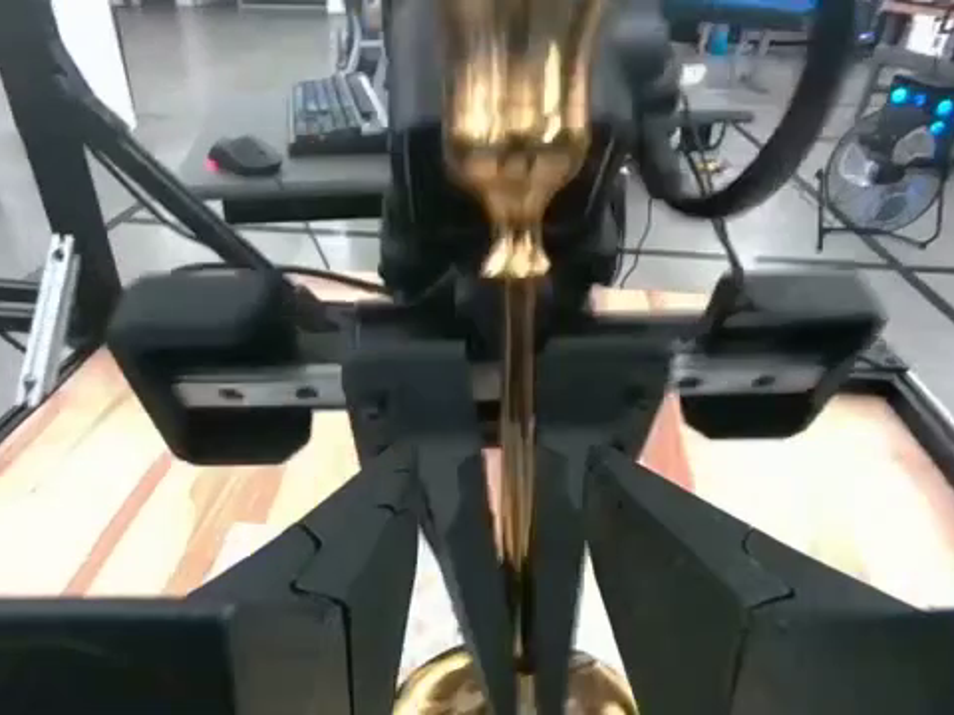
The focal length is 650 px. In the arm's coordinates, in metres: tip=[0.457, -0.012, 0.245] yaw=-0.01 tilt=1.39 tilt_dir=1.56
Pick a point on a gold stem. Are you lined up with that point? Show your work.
Gold stem: at (517, 519)
Going straight down, the gripper lands at: (495, 562)
Offset right in the image ~ 0.005 m
Offset up in the image ~ 0.010 m
Image right, in the arm's axes = (cos(yaw), sin(yaw)) = (cos(-0.01), sin(-0.01)) = (1.000, -0.010)
Image up, in the arm's axes = (-sin(yaw), cos(yaw)) = (0.010, 1.000)
Move = offset right * image right + offset up * image up = 0.005 * (1.000, -0.010) + 0.010 * (0.010, 1.000) = (0.005, 0.010) m
New position = tip + move = (0.457, -0.012) + (0.005, 0.010) = (0.462, -0.002) m
Distance to move = sqrt(0.005**2 + 0.010**2) = 0.011 m
Lined up (within 0.02 m)? 0.011 < 0.02, so yes
